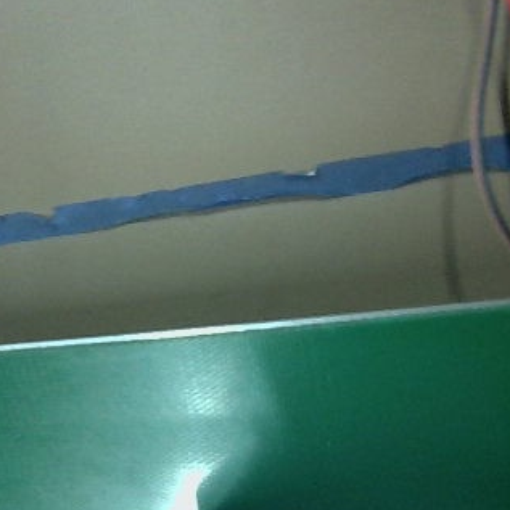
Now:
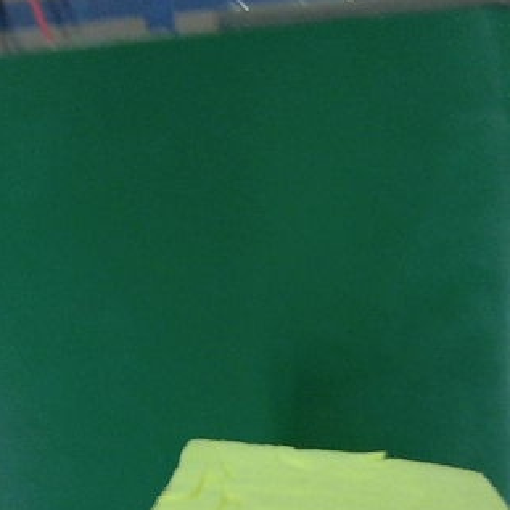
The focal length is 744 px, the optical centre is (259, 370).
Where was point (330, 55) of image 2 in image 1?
out of view
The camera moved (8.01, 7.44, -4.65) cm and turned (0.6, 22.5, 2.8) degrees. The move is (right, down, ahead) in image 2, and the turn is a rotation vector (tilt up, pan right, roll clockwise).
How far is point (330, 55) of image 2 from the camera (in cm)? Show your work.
In image 1: out of view, so can't triangulate
Depth by eye ≈ 19.2 cm
